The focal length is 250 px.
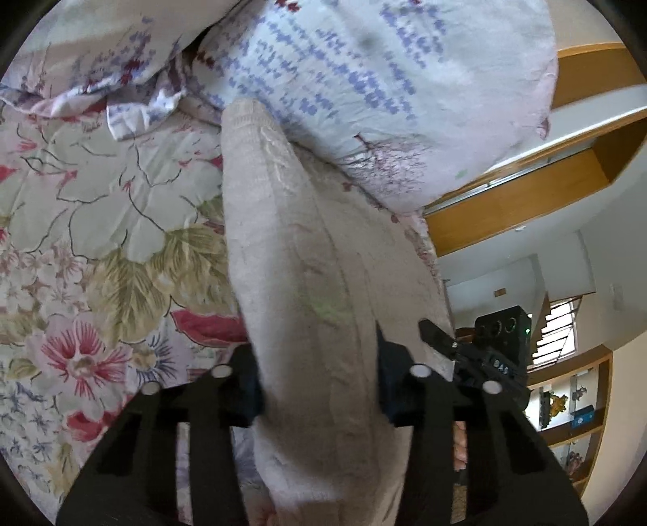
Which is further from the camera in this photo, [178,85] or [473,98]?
[473,98]

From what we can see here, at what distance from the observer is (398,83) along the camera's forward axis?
0.499 feet

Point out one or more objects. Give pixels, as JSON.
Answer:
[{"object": "cream cable-knit garment", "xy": [291, 259]}, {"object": "floral bedspread", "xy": [101, 227]}]

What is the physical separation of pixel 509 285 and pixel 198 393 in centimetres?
476.4

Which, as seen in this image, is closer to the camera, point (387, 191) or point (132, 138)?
point (132, 138)

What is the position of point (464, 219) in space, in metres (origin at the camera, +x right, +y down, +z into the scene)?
(0.920, -0.296, 1.406)

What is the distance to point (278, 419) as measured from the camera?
3.05 inches

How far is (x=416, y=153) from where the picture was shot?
23.3 centimetres

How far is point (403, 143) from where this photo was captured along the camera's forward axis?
0.22m

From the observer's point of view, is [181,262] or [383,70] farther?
[383,70]

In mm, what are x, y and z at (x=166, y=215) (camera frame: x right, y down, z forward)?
(-77, -24, 104)

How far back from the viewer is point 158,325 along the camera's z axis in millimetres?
87

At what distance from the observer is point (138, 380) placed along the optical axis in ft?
0.24

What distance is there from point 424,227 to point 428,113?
37.8cm

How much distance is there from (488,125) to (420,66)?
12.9cm

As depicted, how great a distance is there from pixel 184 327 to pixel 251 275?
4.2 centimetres

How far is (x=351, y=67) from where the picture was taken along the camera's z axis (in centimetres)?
13.7

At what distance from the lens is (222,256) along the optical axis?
4.92 inches
